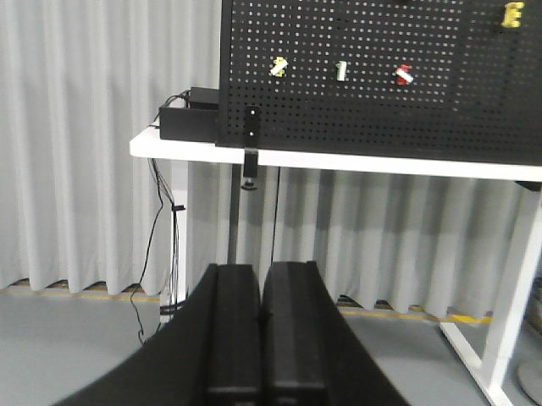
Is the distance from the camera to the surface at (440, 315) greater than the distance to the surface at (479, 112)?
yes
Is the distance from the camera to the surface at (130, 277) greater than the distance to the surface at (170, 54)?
yes
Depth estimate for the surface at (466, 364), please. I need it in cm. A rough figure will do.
155
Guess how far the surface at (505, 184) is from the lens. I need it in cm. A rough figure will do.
164
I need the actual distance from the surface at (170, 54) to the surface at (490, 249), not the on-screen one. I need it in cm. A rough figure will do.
150
